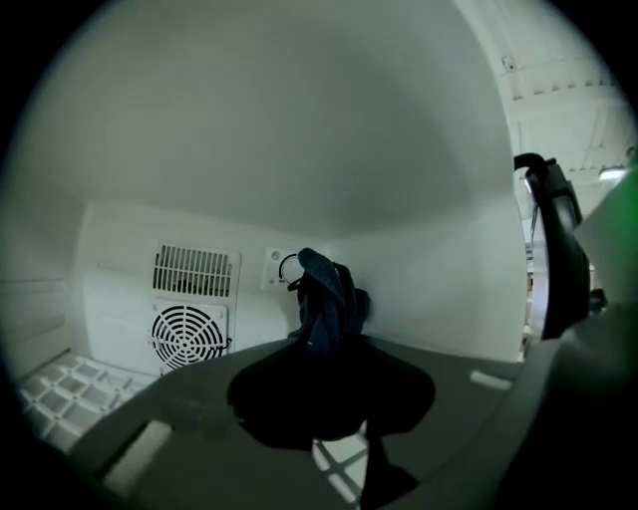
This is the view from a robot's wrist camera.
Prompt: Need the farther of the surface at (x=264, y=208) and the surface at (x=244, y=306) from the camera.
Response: the surface at (x=244, y=306)

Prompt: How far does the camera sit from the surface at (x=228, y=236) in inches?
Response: 6.0 inches

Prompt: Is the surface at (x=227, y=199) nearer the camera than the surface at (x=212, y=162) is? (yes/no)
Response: no

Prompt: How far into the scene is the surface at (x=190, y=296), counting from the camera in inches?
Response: 5.0 inches

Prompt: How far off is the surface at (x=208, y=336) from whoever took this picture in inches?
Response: 5.0 inches

